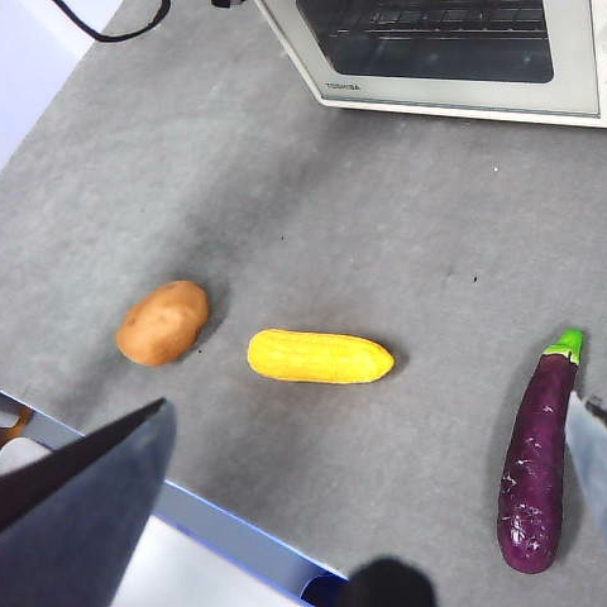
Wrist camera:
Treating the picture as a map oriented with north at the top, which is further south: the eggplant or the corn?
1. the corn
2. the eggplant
2.
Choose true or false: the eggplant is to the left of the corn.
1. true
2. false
2.
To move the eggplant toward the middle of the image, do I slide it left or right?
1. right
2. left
2.
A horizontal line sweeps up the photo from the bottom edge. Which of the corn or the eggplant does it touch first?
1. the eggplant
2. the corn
1.
